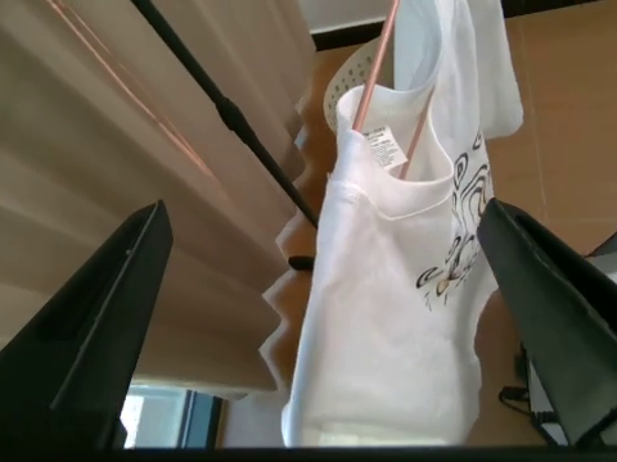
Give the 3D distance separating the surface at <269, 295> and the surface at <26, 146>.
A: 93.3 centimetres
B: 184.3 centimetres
A: 93.3 centimetres
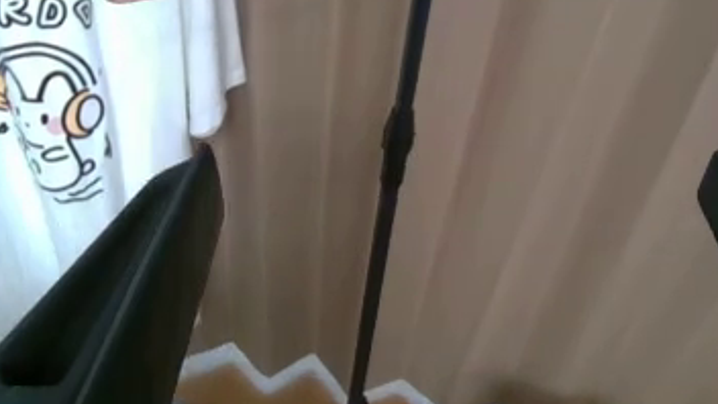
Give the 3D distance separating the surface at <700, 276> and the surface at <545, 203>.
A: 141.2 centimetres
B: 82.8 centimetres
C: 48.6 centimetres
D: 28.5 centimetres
D: 28.5 centimetres
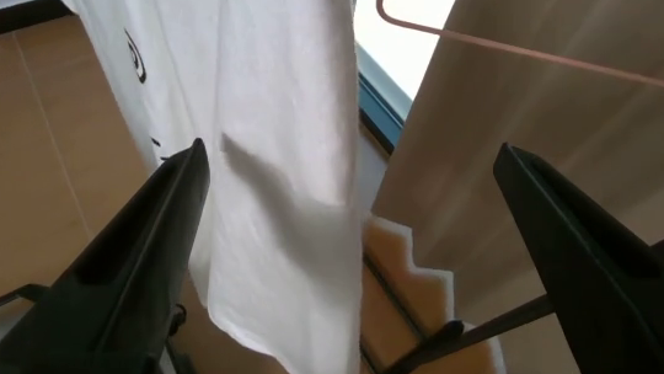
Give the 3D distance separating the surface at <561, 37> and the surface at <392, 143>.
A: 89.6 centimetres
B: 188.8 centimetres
A: 89.6 centimetres
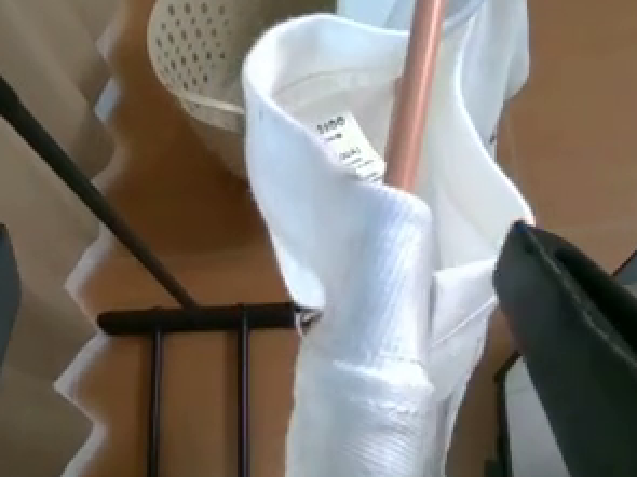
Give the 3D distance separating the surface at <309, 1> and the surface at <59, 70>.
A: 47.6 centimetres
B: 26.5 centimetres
A: 47.6 centimetres
